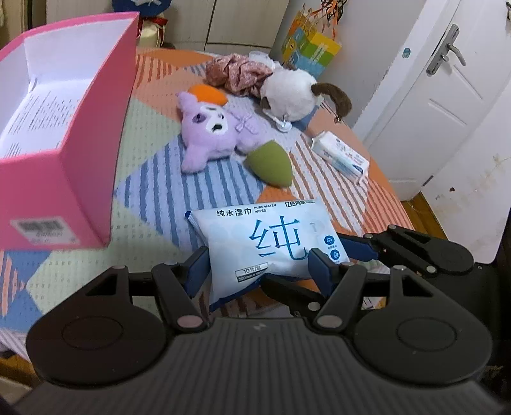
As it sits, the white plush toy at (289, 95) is 8.9 cm tall.
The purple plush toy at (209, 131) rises 3.8 cm from the table.
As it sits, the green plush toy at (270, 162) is 2.9 cm tall.
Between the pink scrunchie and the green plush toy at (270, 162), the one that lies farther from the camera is the pink scrunchie.
